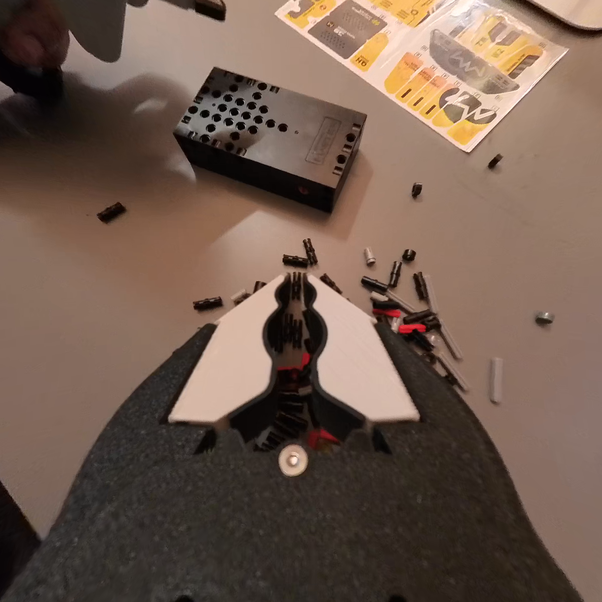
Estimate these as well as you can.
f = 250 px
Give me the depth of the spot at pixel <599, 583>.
0.123 m.
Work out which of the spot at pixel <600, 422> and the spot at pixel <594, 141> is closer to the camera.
The spot at pixel <600, 422>.
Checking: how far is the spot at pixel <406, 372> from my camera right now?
0.077 m.
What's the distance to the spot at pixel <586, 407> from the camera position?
0.141 m.
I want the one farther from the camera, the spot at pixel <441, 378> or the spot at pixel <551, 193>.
The spot at pixel <551, 193>.
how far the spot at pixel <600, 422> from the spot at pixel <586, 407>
0.010 m.
